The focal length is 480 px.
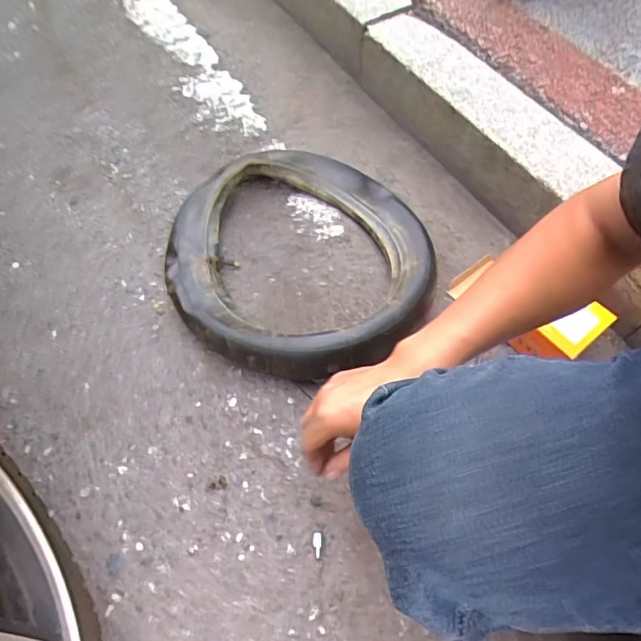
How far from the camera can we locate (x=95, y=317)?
71.0 centimetres

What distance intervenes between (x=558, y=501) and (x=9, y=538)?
41.1cm

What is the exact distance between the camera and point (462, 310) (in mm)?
424

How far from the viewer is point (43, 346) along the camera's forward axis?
0.69m

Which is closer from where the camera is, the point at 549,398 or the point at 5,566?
the point at 549,398

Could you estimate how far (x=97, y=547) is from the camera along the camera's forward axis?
548 mm

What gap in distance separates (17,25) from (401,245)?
106.1 cm

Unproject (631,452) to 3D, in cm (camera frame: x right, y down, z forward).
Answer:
(17.2, 7.2, 26.5)

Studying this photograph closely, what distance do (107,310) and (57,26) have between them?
0.84 meters

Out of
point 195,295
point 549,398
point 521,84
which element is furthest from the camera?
point 521,84

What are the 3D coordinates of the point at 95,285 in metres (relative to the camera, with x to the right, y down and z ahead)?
(-0.348, -0.054, 0.742)

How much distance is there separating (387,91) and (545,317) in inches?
26.53

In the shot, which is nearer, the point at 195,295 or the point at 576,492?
the point at 576,492

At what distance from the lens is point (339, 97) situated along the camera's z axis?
102.8cm

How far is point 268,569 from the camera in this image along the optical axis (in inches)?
21.27

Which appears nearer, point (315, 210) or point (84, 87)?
point (315, 210)

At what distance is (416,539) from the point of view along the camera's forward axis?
244mm

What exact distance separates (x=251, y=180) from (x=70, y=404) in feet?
1.52

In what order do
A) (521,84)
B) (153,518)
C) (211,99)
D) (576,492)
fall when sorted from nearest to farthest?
1. (576,492)
2. (153,518)
3. (521,84)
4. (211,99)

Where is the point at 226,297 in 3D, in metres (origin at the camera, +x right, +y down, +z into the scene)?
(-0.138, -0.034, 0.701)

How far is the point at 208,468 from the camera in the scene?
596mm

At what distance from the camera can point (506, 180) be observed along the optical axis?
0.78 metres

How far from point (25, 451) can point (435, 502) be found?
570 mm
